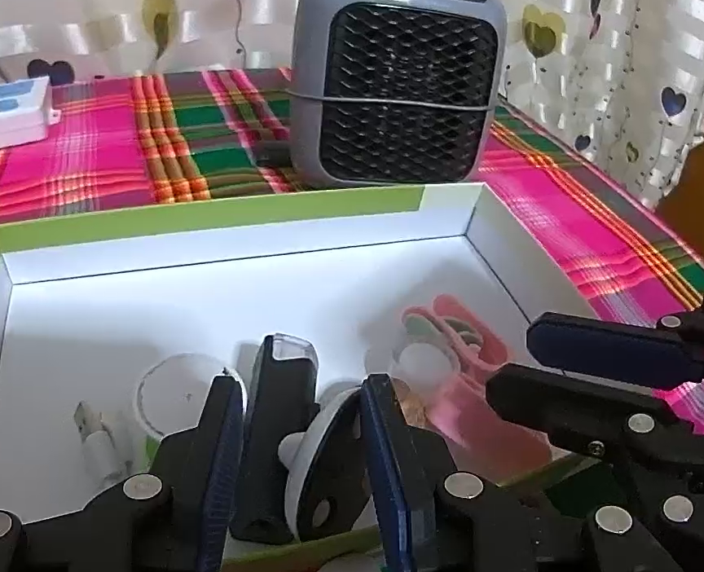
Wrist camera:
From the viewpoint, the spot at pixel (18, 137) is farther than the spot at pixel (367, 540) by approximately 0.160 m.
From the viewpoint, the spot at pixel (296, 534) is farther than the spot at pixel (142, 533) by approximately 0.049 m.
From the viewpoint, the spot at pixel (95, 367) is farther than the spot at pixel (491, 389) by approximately 0.037 m.
